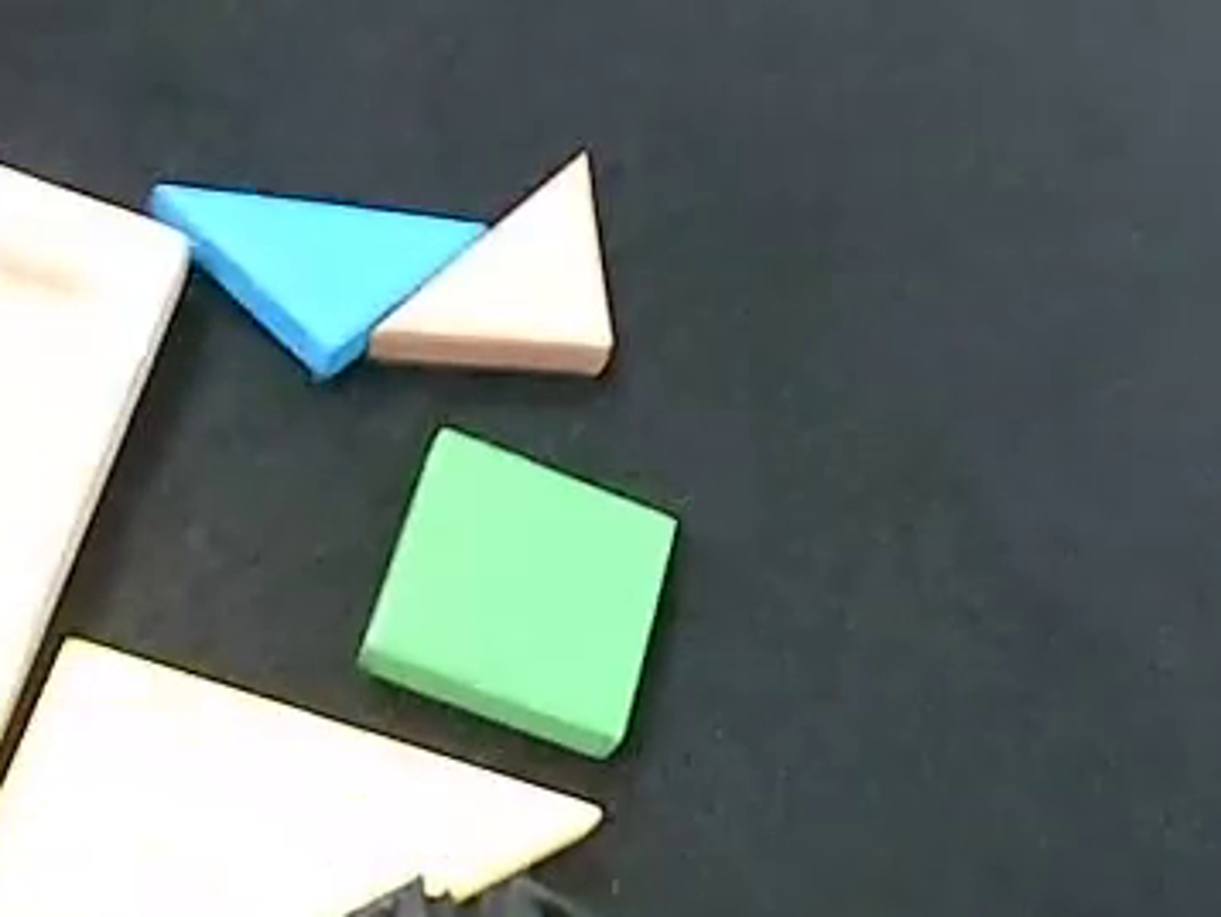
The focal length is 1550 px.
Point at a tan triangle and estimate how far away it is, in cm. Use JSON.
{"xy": [521, 292], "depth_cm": 21.3}
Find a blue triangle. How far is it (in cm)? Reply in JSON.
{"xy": [309, 254], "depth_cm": 20.7}
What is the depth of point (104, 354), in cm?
20.0
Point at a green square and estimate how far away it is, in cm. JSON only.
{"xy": [521, 590], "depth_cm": 19.5}
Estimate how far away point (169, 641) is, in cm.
19.2
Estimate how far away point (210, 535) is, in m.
0.198
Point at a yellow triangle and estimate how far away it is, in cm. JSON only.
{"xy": [172, 870], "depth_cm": 18.1}
